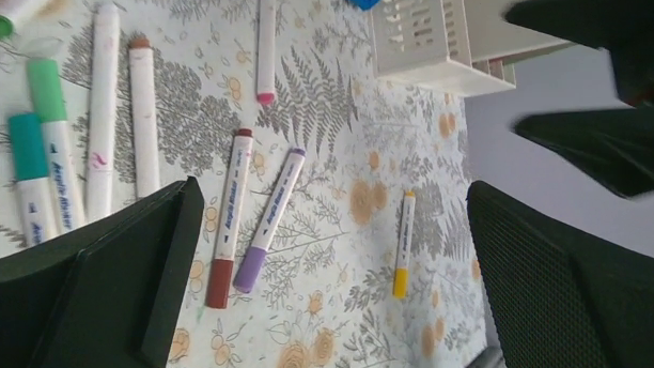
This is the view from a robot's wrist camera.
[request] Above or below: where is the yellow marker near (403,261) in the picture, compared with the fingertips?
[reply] Below
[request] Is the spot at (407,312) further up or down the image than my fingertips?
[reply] Down
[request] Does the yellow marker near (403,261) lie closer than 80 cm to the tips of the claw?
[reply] Yes
